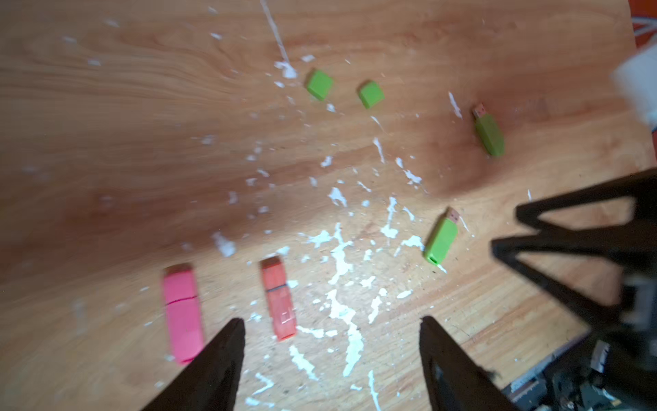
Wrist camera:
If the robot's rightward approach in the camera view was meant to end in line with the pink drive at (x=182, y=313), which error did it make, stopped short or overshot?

overshot

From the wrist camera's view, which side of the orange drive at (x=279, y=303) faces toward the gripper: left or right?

right

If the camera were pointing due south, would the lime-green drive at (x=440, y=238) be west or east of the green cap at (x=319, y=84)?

west

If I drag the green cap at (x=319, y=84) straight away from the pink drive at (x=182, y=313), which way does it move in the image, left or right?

right

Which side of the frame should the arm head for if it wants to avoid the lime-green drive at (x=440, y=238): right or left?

left

